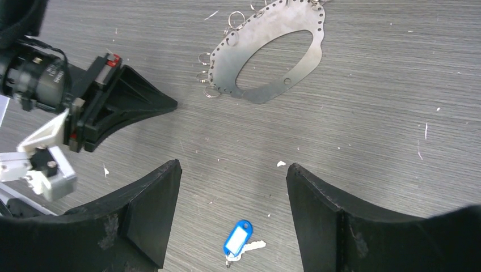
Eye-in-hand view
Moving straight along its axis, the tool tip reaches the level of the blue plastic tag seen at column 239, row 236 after 1.8 centimeters.
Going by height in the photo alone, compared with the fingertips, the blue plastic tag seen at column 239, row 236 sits lower.
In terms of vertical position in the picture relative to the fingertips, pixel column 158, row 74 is further up.
